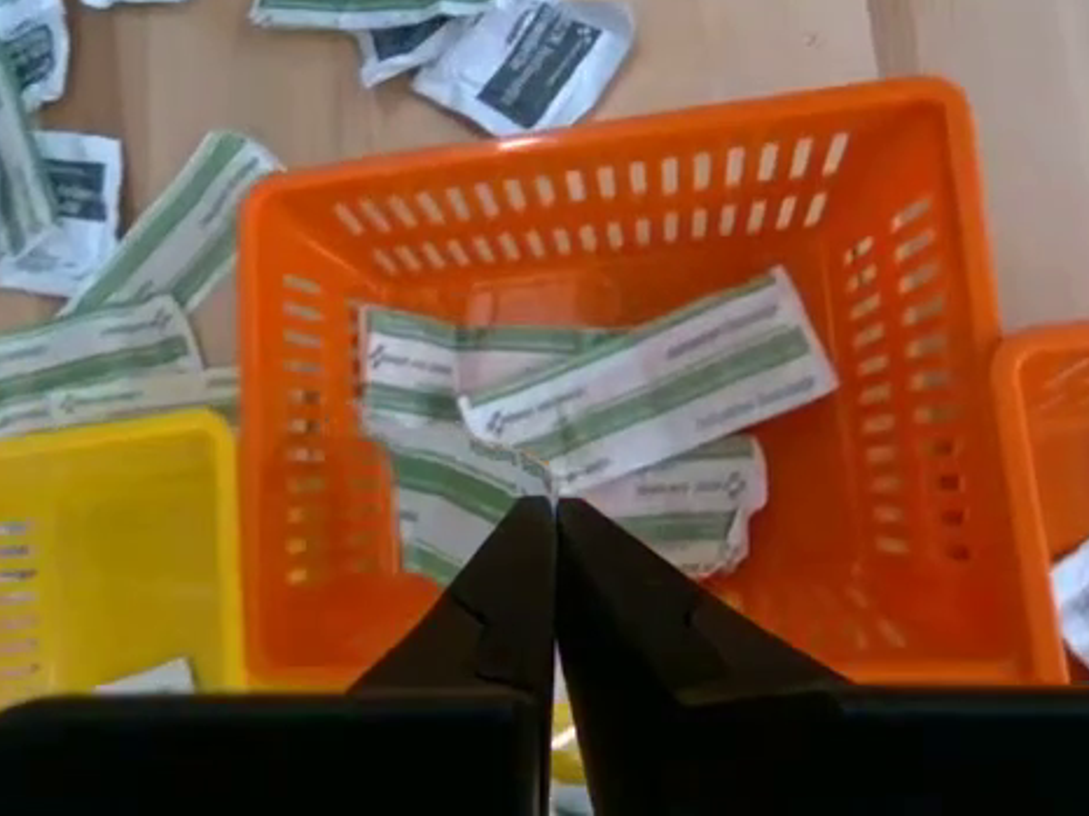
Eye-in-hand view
(1) To drag the green-and-white strip packet at (716, 368) away from the centre of the photo, which way should it be pulled, left or right?
Solution: Right.
(2) After a horizontal flip (left swapped with right), which half of the image would the yellow basket at (40, 562) be in, right or left?
Solution: Right.
